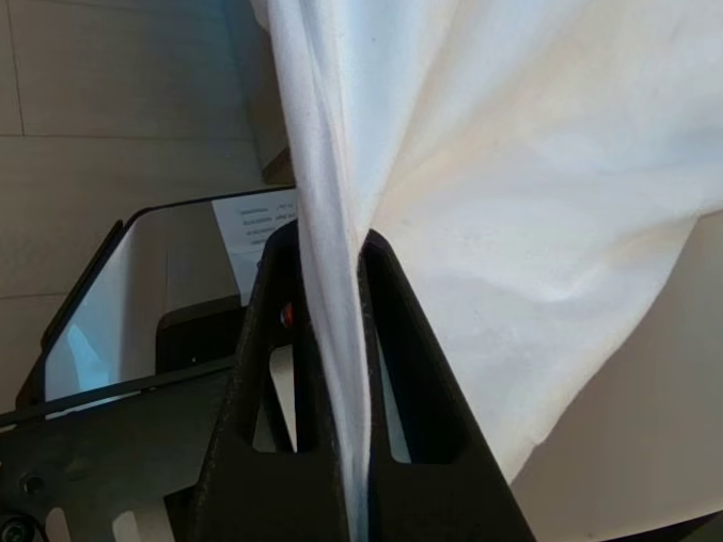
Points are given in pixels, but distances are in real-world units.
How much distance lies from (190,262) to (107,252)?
69 mm

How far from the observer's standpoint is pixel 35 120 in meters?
0.781

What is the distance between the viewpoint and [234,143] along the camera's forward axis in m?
0.929

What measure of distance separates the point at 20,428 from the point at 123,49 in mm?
751

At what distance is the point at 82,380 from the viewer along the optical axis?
1.673ft

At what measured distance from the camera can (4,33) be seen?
2.587ft

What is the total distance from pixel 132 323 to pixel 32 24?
1.630ft

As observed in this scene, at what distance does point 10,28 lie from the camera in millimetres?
794

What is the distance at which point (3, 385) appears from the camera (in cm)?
68.1

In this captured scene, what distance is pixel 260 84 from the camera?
919 millimetres

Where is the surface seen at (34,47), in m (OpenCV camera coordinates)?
(-0.401, -0.276, 0.805)

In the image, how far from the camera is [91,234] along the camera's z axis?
782mm

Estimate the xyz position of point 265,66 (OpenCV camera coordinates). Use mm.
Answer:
(-129, -270, 912)

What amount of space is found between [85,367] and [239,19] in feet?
2.041

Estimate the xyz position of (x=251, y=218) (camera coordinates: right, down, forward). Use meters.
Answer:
(-0.099, -0.047, 0.612)

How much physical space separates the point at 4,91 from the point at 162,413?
26.24 inches

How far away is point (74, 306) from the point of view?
0.529 metres
